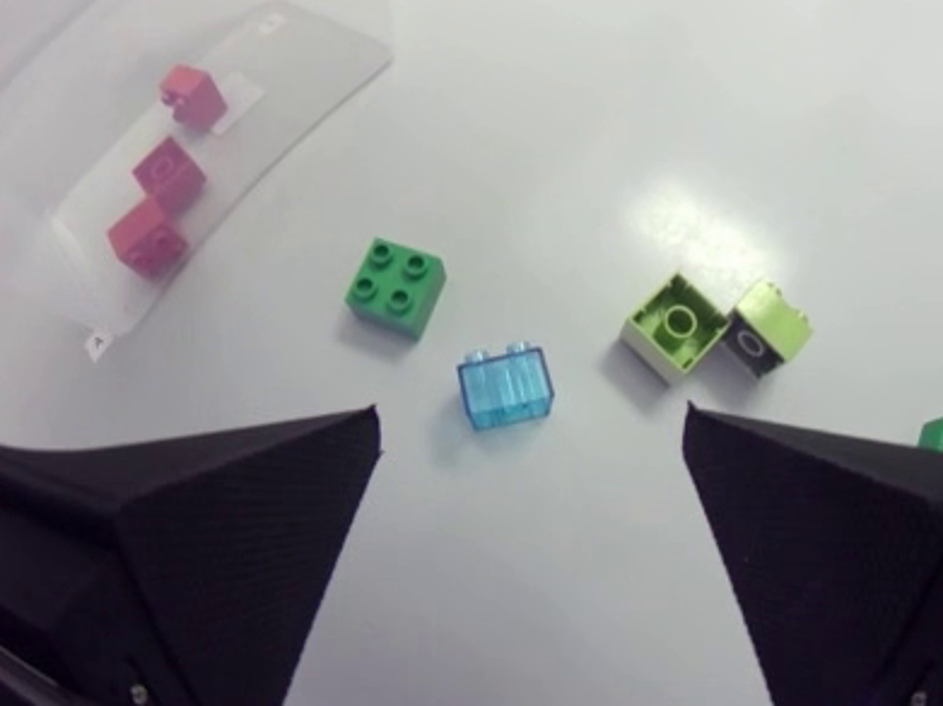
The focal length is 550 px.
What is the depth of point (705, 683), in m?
0.17
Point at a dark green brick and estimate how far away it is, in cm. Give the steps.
Location: (399, 283)
Edges: (378, 327), (412, 249)
Size in the image = sqrt((412 - 378)^2 + (327 - 249)^2) = 85 px
True size: about 3.5 cm
Depth = focal length * true size / size in the image = 550 * 3.5 / 85 = 22.6 cm
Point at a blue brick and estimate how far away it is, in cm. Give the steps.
Location: (507, 384)
Edges: (461, 397), (547, 377)
Size in the image = sqrt((547 - 461)^2 + (397 - 377)^2) = 88 px
True size: about 3.2 cm
Depth = focal length * true size / size in the image = 550 * 3.2 / 88 = 20.0 cm
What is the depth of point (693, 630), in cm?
18.0
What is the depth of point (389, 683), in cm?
16.9
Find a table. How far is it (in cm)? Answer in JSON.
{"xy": [869, 153], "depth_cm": 27.6}
